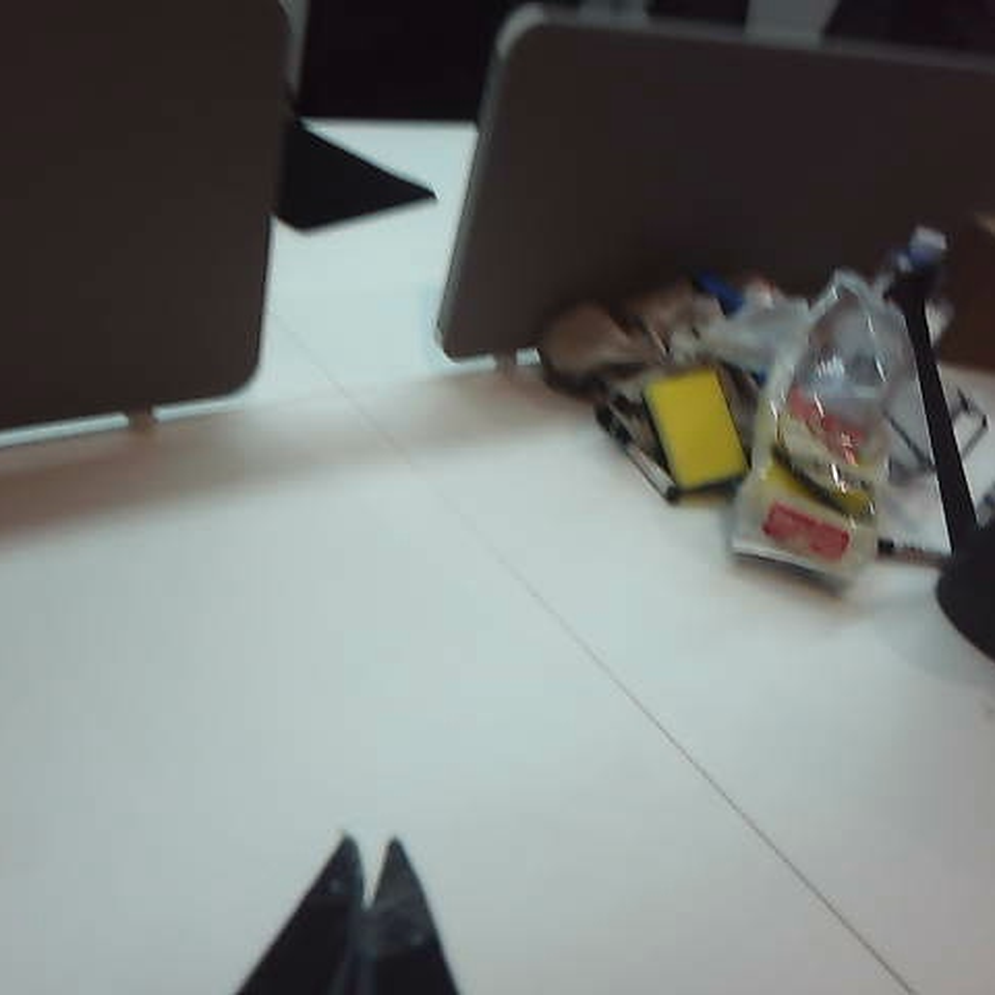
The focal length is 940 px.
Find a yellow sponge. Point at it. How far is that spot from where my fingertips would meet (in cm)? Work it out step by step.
Where the fingertips would meet: at (369, 877), depth: about 9.5 cm
Yellow sponge: at (685, 403), depth: about 90.3 cm
Forward = object depth - fingertip depth = 90.3 - 9.5 = 80.8 cm
Right of the fingertips: about 22.4 cm
Down from the fingertips: about -13.1 cm
Straight-line distance = sqrt(forward^2 + right^2 + down^2) = sqrt(80.8^2 + 22.4^2 + (-13.1)^2) = 84.9 cm
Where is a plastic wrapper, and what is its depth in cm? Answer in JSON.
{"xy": [805, 508], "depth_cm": 80.7}
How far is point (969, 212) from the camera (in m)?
1.21
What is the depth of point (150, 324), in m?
0.72
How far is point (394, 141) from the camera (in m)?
1.54
